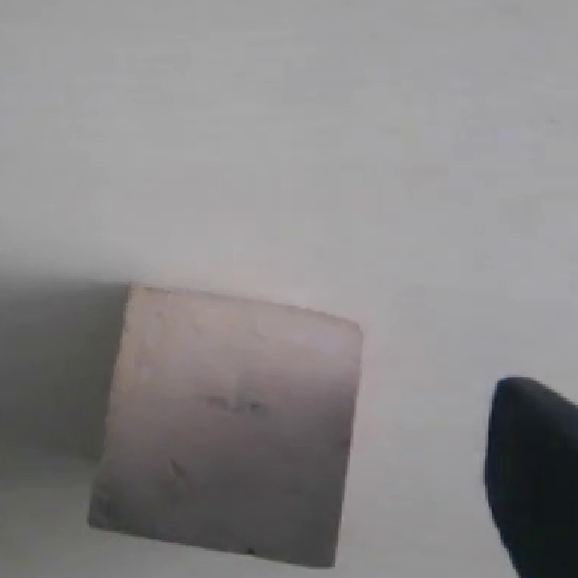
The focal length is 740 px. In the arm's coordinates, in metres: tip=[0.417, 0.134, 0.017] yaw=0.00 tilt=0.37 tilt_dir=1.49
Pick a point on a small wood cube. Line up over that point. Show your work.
Small wood cube: at (234, 392)
Where the gripper would land: (240, 439)
Offset right in the picture ≈ -0.001 m
Offset up in the picture ≈ 0.008 m
Picture right, in the arm's axes = (cos(yaw), sin(yaw)) = (cos(0.00), sin(0.00)) = (1.000, 0.000)
Picture up, in the arm's axes = (-sin(yaw), cos(yaw)) = (0.000, 1.000)
Move = offset right × picture right + offset up × picture up = -0.001 × (1.000, 0.000) + 0.008 × (0.000, 1.000) = (-0.001, 0.008) m
Goal = tip + move = (0.417, 0.134) + (-0.001, 0.008) = (0.416, 0.142) m
Distance to move = √((-0.001)² + 0.008²) = 0.008 m
Lined up before moving (within 0.02 m)? 0.008 < 0.02, so yes
